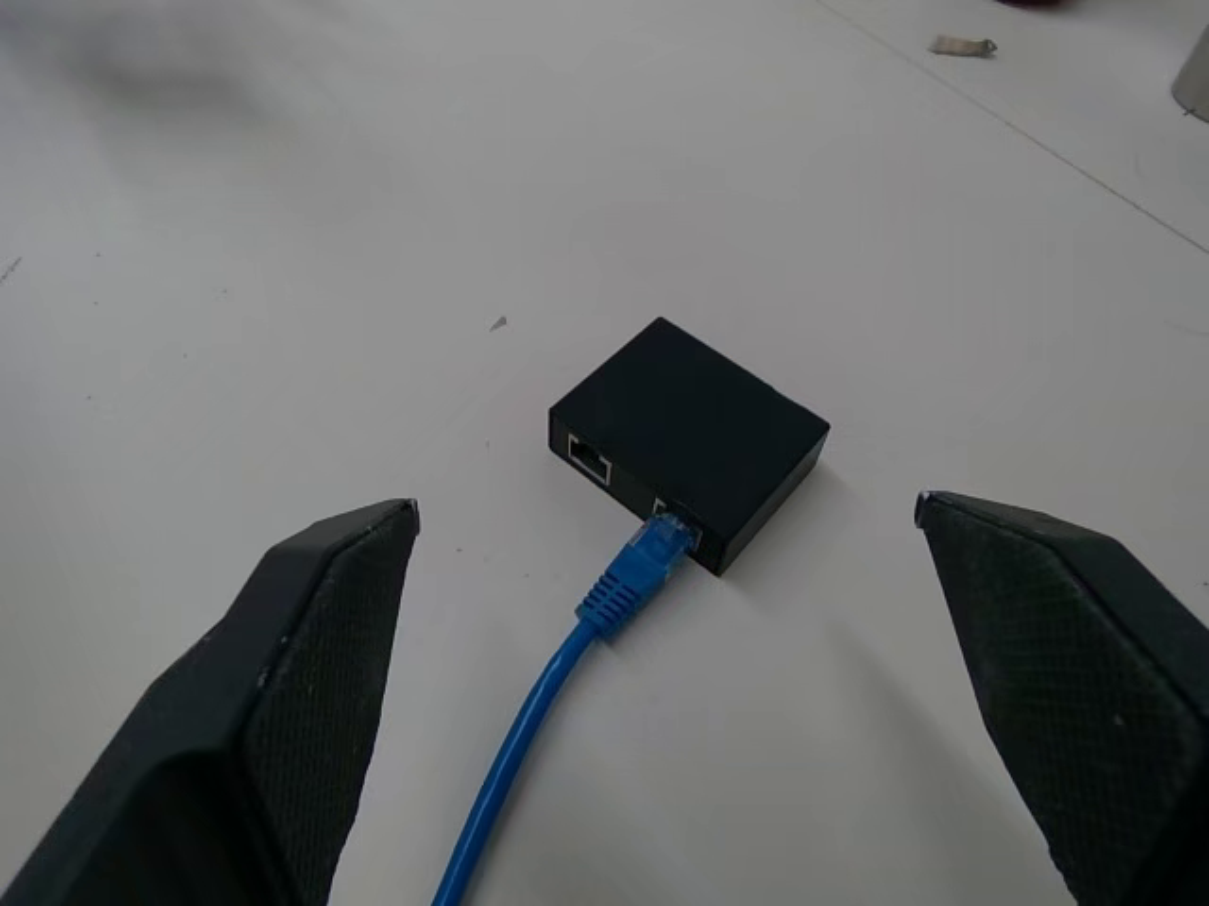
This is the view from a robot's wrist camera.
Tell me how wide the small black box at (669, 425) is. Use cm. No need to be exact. Roughly 6 centimeters
